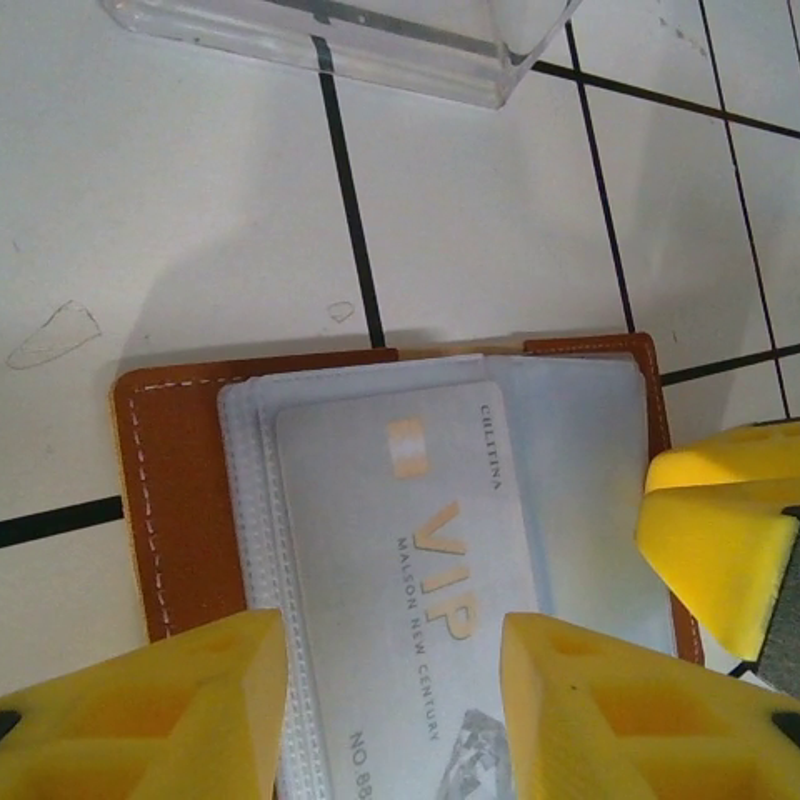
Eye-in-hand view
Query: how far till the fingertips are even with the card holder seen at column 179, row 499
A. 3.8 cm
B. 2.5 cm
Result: B
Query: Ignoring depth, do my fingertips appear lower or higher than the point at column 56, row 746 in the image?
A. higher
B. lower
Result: A
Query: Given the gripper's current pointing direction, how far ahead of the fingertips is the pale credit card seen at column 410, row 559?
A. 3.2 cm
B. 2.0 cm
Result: A
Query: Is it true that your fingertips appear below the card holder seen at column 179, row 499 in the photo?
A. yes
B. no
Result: A
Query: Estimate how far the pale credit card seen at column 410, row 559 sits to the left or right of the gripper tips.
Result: 0.4 cm right.
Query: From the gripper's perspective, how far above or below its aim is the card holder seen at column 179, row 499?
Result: 0.8 cm up.
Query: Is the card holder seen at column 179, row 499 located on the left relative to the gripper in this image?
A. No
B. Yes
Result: B
